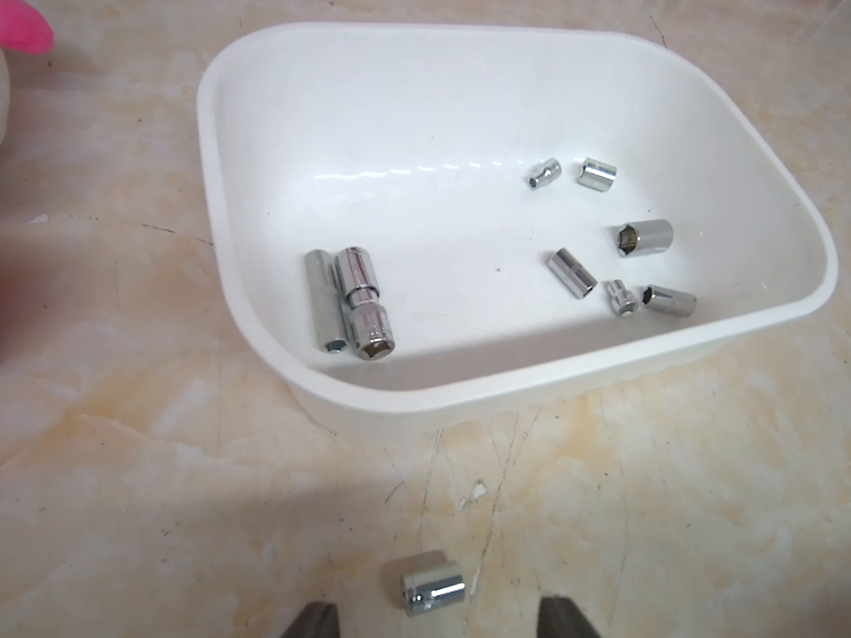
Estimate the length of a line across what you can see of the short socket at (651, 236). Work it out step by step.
True span ≈ 3.1 cm
Endpoints: (618, 241), (673, 234)
Span in the image = sqrt((673 - 618)^2 + (241 - 234)^2) = 55 px
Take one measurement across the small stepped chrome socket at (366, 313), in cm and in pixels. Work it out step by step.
True span ≈ 5.0 cm
Endpoints: (349, 247), (378, 359)
Span in the image = sqrt((378 - 349)^2 + (359 - 247)^2) = 116 px
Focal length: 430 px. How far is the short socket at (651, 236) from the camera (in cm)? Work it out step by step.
Distance from the camera = focal length * true span / span in the image = 430 * 3.1 / 55 = 24.2 cm
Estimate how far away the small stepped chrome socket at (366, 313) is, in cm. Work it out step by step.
Distance from the camera = focal length * true span / span in the image = 430 * 5.0 / 116 = 18.5 cm
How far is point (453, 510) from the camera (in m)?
0.17
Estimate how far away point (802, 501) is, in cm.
20.7
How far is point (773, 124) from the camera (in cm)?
35.5
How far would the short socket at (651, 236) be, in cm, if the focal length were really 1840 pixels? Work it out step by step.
Distance from the camera = focal length * true span / span in the image = 1840 * 3.1 / 55 = 103.7 cm
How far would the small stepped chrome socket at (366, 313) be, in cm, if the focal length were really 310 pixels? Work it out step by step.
Distance from the camera = focal length * true span / span in the image = 310 * 5.0 / 116 = 13.4 cm
